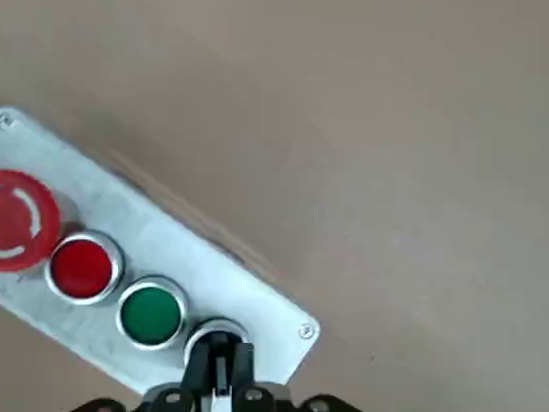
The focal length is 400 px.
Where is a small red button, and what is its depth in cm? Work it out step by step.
Position in the image: (81, 267)
Endpoints: (68, 242), (94, 295)
Size in pixels = √((94 − 68)² + (295 − 242)²) = 59 px
Physical size ≈ 2.3 cm
Distance = focal length × physical size / size in pixels = 400 × 2.3 / 59 = 15.6 cm
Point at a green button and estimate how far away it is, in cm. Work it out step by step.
Position in the image: (151, 316)
Endpoints: (125, 331), (176, 301)
Size in pixels = √((176 − 125)² + (331 − 301)²) = 59 px
Physical size ≈ 2.4 cm
Distance = focal length × physical size / size in pixels = 400 × 2.4 / 59 = 16.3 cm
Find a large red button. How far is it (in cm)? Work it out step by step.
Position in the image: (5, 215)
Endpoints: (4, 170), (4, 271)
Size in pixels = 271 − 170 = 101 px
Physical size ≈ 3.8 cm
Distance = focal length × physical size / size in pixels = 400 × 3.8 / 101 = 15.0 cm
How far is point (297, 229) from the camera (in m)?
0.239
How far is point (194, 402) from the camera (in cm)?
11.3
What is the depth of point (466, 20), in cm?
23.7
